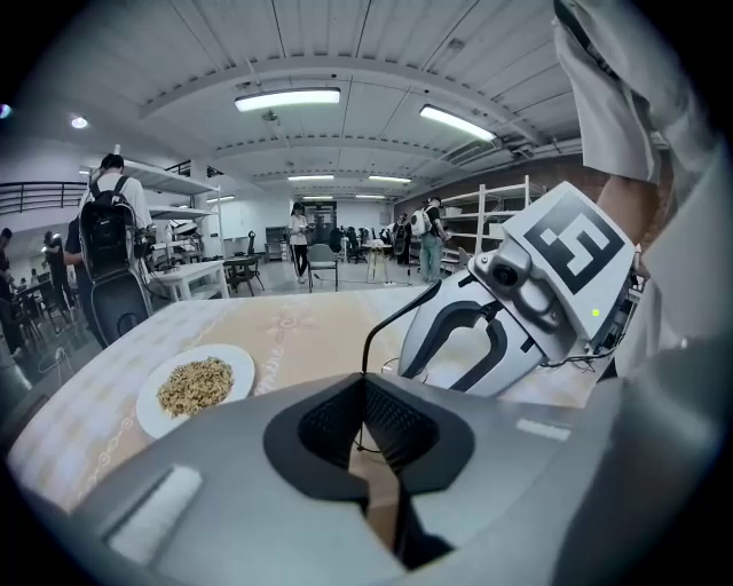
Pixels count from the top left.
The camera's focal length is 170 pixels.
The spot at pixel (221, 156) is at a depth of 2.4 m.
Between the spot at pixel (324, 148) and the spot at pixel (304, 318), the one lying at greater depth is the spot at pixel (324, 148).
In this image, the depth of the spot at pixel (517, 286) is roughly 0.1 m.
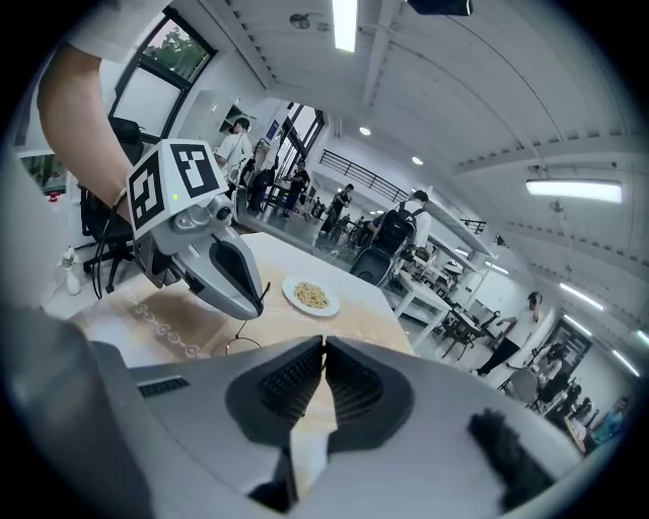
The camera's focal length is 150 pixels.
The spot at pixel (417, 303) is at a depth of 3.1 m.
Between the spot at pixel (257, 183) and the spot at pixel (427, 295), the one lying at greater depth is the spot at pixel (257, 183).
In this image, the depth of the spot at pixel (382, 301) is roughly 0.6 m.
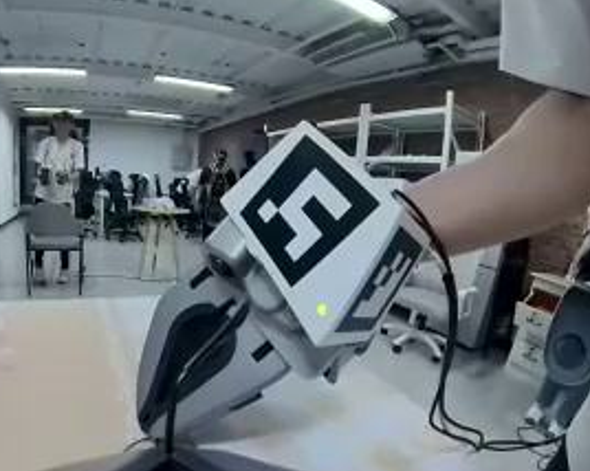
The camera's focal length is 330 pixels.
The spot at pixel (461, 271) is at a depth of 2.5 m.
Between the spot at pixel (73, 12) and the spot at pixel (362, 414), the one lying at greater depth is the spot at pixel (73, 12).
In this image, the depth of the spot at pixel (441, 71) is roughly 4.0 m.
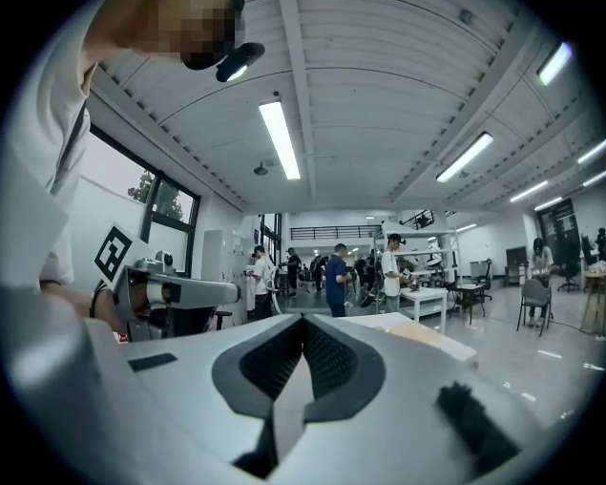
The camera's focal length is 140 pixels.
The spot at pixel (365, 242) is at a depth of 4.4 m.
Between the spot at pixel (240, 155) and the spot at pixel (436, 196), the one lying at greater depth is the spot at pixel (436, 196).
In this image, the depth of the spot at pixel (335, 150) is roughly 1.9 m.
